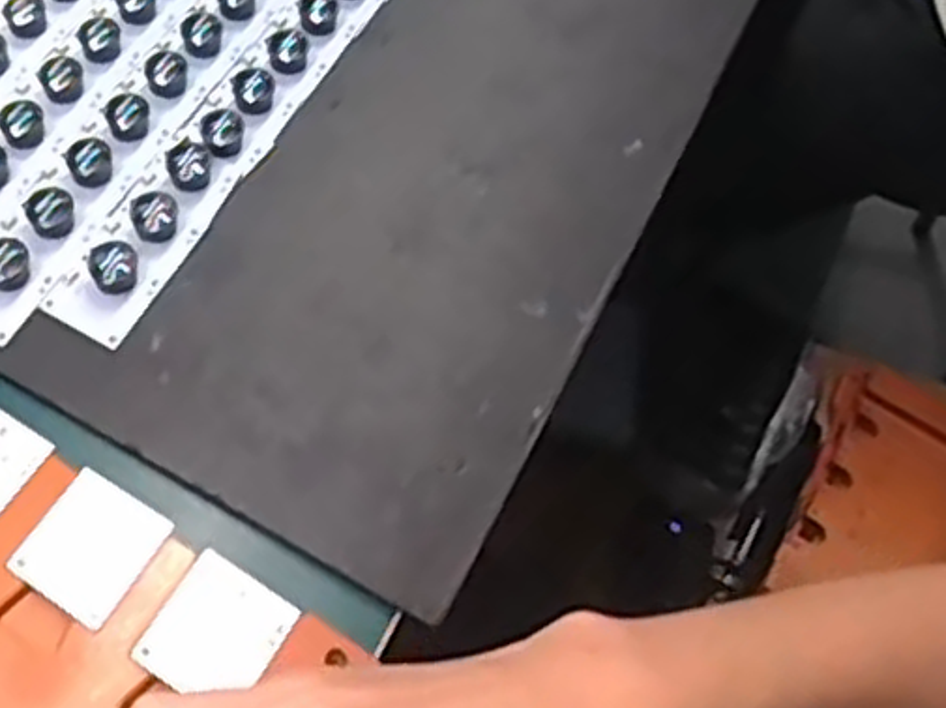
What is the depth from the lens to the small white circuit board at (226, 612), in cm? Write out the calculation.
Edges: (254, 578), (176, 690)
Real span across the line of sight ≈ 5.1 cm
Span in the image = √((254 − 176)² + (690 − 578)²) = 136 px
Focal length ≈ 1150 px
Distance from the camera = focal length × real span ÷ span in the image = 1150 × 5.1 ÷ 136 = 43.1 cm
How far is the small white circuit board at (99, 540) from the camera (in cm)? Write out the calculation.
Edges: (131, 495), (51, 604)
Real span across the line of sight ≈ 5.2 cm
Span in the image = √((131 − 51)² + (604 − 495)²) = 135 px
Distance from the camera = focal length × real span ÷ span in the image = 1150 × 5.2 ÷ 135 = 44.3 cm
